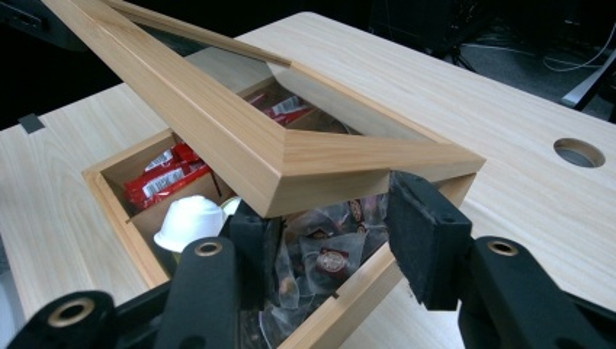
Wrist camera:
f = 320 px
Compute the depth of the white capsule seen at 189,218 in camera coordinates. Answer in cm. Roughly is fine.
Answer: 22
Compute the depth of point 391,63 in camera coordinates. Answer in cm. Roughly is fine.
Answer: 51
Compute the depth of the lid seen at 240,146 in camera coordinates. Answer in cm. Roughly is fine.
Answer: 7
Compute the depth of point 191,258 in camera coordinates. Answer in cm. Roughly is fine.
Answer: 6
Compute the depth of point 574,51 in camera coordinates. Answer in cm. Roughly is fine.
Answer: 174
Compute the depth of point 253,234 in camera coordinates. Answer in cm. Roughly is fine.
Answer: 7
